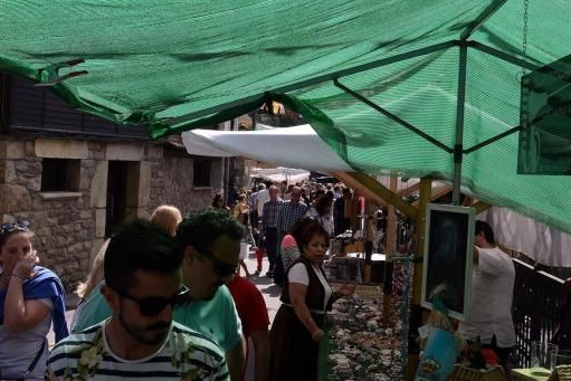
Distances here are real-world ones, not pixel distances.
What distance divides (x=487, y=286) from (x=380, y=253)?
26.4 ft

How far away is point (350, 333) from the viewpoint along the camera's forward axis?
21.2 ft

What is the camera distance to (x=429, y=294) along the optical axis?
4288 millimetres

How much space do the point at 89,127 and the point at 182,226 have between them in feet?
35.4

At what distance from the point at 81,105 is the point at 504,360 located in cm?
423

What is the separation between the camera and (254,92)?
5.55 meters

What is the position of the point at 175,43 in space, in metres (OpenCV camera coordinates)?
(-0.46, -0.61, 3.36)

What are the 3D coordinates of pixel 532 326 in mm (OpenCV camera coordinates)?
(2828, 1559, 9283)

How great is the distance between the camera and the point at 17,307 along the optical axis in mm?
4314

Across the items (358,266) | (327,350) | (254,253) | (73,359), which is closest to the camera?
(73,359)

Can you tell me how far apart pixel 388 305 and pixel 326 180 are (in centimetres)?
2926

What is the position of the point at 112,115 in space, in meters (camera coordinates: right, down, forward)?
(-1.09, -0.47, 5.12)

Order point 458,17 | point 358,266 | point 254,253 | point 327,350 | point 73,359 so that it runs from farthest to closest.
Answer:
1. point 254,253
2. point 358,266
3. point 327,350
4. point 458,17
5. point 73,359

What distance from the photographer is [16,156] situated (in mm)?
11666

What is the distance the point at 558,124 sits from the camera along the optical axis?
3.40 meters

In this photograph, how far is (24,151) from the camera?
11850 millimetres

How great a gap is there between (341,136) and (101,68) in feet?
9.86

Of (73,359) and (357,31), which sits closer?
(73,359)

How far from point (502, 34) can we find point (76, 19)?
242 centimetres

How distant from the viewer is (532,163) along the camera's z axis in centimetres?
369

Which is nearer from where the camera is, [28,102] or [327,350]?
[327,350]

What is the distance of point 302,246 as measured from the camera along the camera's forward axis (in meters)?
6.34

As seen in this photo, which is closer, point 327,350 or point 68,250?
point 327,350
